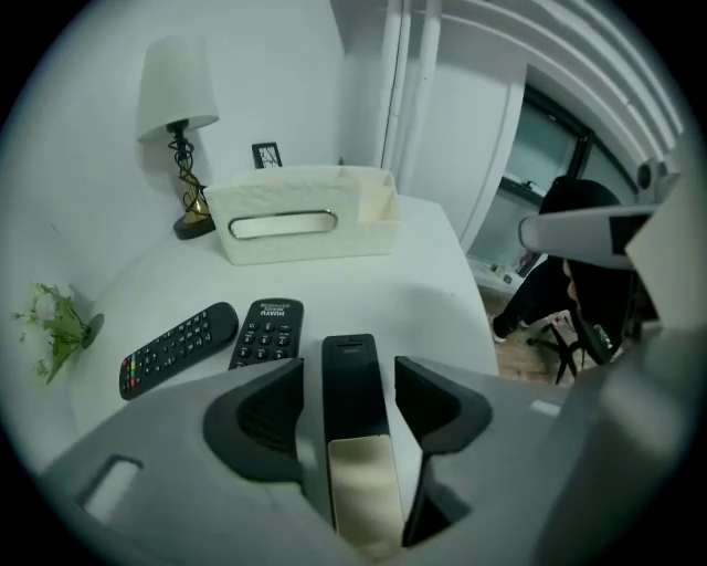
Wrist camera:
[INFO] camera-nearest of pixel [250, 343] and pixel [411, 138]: pixel [250, 343]
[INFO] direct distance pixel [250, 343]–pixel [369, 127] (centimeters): 128.7
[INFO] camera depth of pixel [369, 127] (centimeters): 85.5
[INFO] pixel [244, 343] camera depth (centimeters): 10.8
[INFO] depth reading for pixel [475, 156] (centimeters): 78.4
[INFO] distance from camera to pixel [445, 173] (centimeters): 91.6
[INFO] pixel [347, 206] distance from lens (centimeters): 18.2
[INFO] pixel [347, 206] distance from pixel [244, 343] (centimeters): 16.9
